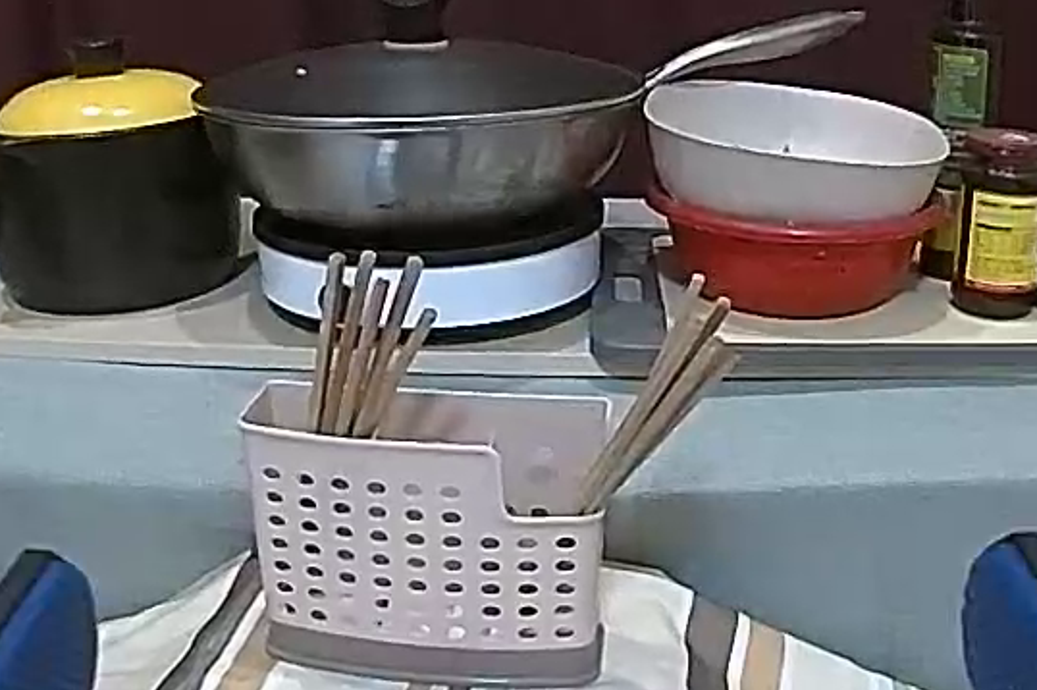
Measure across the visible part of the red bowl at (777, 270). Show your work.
Actual span ≈ 17.6 cm
Edge pixels: (670, 252), (919, 264)
Span in the image = sqrt((919 - 670)^2 + (264 - 252)^2) = 249 px
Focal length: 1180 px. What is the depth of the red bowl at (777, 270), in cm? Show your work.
Distance = focal length * actual span / span in the image = 1180 * 17.6 / 249 = 83.4 cm
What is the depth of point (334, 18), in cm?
120.1
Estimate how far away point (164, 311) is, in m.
0.85
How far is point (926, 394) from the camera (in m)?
0.73
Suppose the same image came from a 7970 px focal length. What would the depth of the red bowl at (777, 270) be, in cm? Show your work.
Distance = focal length * actual span / span in the image = 7970 * 17.6 / 249 = 563.3 cm
